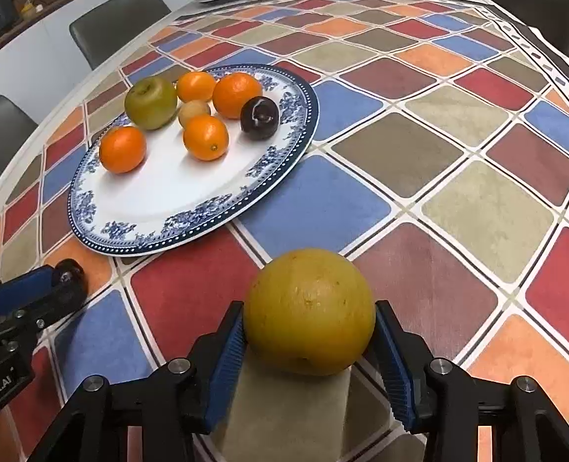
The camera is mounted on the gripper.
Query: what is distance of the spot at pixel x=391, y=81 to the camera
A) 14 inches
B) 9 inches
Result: B
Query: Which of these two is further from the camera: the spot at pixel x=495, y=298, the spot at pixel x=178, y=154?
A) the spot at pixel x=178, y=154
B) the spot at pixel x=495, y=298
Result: A
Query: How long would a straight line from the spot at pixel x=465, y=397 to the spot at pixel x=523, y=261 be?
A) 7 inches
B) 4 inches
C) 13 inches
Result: B
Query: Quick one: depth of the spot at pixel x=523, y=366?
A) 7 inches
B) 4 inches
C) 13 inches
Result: B
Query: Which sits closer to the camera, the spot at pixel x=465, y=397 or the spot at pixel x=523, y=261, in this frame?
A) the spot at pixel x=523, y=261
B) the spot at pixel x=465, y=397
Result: B
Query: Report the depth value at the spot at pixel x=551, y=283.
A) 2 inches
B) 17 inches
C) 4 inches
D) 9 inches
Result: C
